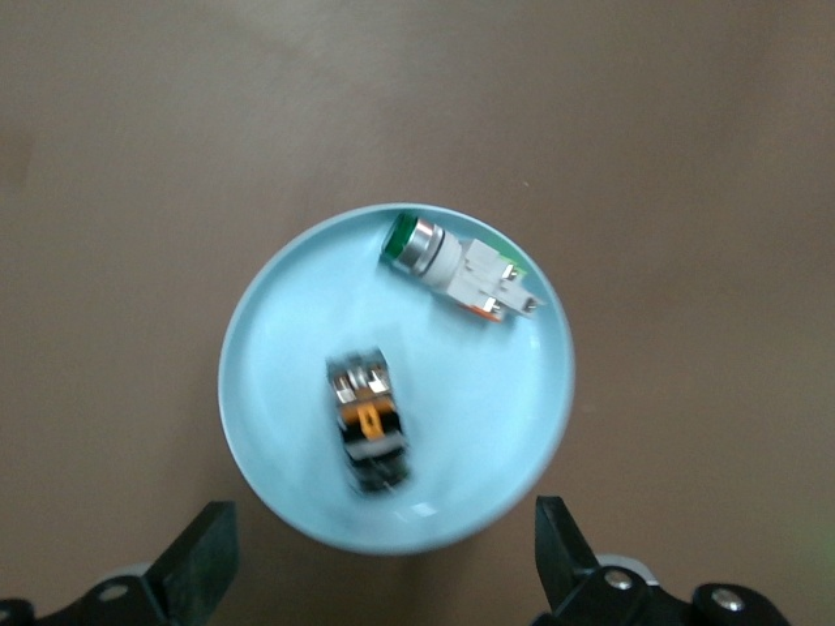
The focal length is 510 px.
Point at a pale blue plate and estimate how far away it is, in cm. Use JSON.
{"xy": [483, 387], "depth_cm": 29.0}
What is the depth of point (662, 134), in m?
0.293
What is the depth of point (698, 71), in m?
0.292
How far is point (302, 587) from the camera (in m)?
0.286
